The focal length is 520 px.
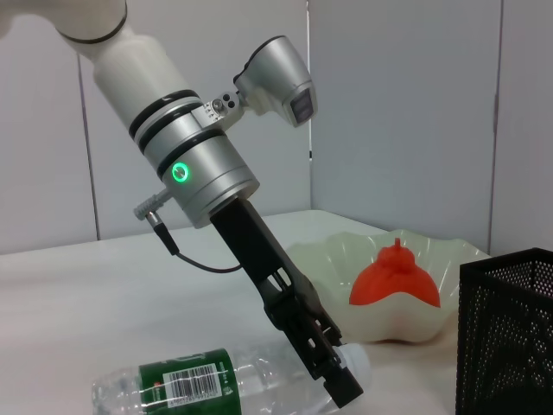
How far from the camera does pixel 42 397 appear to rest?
402mm

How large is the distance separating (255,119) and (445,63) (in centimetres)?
35.8

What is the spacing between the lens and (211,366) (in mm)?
338

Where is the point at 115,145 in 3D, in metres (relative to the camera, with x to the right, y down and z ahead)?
(-0.268, -0.101, 0.843)

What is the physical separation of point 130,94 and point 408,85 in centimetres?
53.4

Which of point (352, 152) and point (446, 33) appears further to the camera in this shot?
point (352, 152)

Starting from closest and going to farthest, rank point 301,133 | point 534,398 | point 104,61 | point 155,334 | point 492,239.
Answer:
1. point 534,398
2. point 104,61
3. point 155,334
4. point 492,239
5. point 301,133

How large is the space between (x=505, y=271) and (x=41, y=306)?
1.571 feet

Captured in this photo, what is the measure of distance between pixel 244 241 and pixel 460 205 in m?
0.49

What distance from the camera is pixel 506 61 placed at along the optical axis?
25.50 inches

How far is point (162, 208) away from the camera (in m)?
0.90

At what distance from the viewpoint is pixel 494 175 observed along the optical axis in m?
0.69

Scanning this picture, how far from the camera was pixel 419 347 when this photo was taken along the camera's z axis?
0.46m

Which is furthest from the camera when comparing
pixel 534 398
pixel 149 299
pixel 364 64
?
pixel 364 64

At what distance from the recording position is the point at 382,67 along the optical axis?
0.83 m

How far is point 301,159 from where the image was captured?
1018 mm

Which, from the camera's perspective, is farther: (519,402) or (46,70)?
(46,70)

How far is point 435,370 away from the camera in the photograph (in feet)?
1.39

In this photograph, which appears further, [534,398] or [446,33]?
[446,33]

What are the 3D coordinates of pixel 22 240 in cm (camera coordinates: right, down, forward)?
(-39.8, 4.9, 80.7)

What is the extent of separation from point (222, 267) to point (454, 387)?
1.207 feet

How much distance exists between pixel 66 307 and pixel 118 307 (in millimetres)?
58

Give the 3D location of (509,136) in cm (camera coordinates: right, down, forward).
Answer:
(28.3, -9.1, 65.9)
